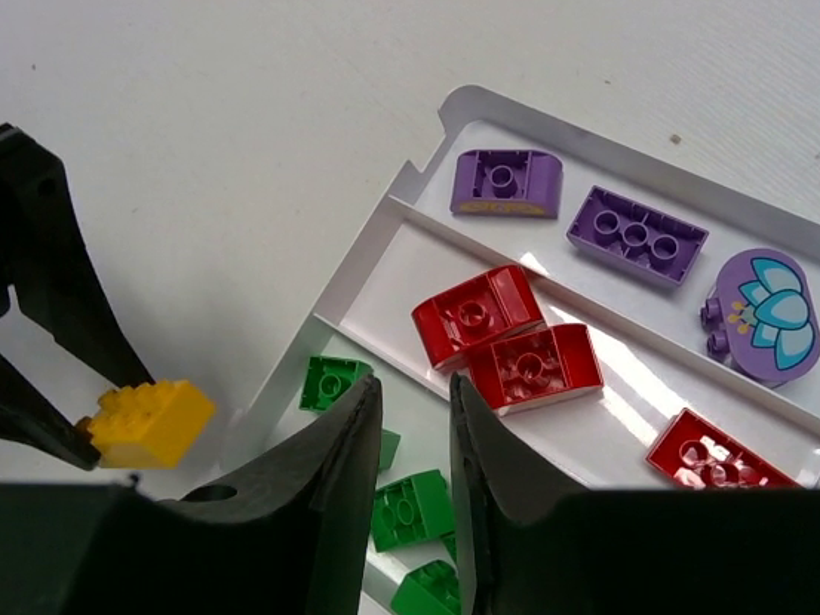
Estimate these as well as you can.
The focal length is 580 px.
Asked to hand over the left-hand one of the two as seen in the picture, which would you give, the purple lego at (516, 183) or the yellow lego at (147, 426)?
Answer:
the yellow lego
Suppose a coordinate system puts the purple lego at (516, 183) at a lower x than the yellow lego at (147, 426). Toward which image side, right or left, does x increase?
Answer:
left
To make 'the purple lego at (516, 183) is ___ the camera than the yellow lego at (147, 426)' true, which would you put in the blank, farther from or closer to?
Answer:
farther from
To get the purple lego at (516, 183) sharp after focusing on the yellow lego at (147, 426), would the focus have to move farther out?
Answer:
yes
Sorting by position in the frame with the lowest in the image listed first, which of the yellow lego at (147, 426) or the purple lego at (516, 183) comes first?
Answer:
the yellow lego
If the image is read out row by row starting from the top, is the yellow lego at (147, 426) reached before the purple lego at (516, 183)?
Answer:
no
